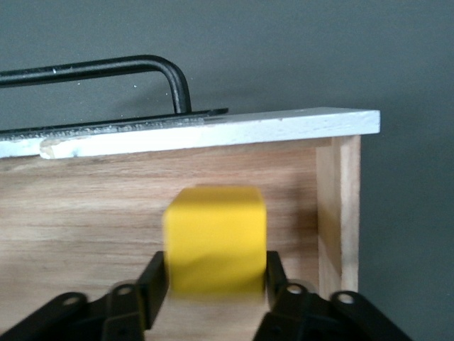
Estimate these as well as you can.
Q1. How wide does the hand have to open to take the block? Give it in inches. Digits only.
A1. 2

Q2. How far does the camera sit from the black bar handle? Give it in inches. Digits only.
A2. 5

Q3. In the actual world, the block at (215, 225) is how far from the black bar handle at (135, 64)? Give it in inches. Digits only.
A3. 4

